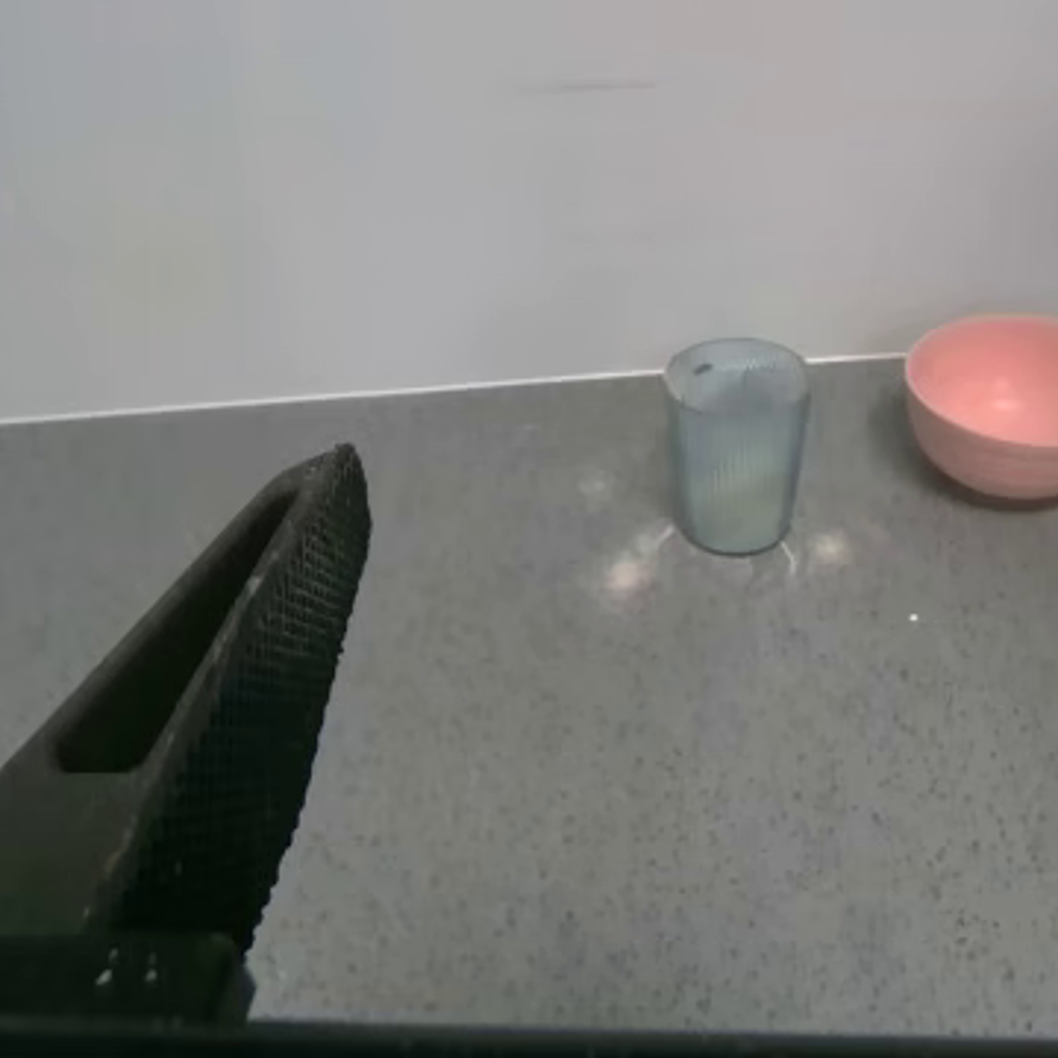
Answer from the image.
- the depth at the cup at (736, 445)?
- 0.505 m
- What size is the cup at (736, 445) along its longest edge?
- 0.128 m
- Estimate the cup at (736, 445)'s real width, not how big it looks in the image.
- 0.075 m
